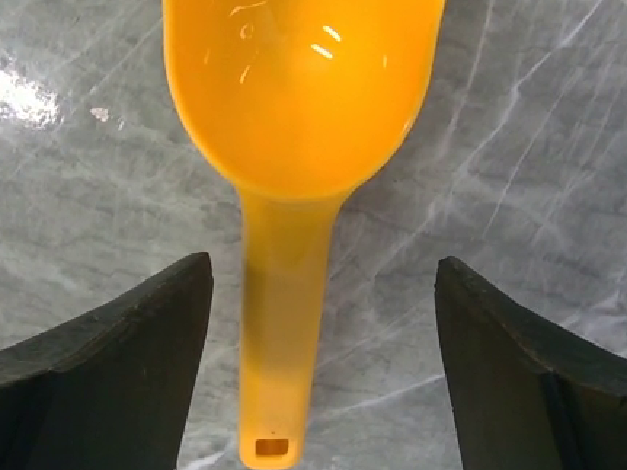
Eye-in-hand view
Would you say the yellow scoop at (300, 13) sits under 30cm away from the camera?
Answer:
Yes.
Say the depth of the point at (390, 115). A rough figure will do.
Answer:
About 13cm.
Depth of the point at (386, 210) from the viewer? A rough figure will do.
Answer:
About 18cm.
Roughly how far is the point at (271, 329) from the yellow scoop at (300, 13) in the actual scene? A rough figure will do.
Answer:
About 8cm.
how far away is the point at (553, 451) from the camera in this shot
A rough figure will do.
Answer:
About 7cm.
I'd like the distance from the camera to the point at (573, 227). A rough figure will do.
Answer:
About 19cm.
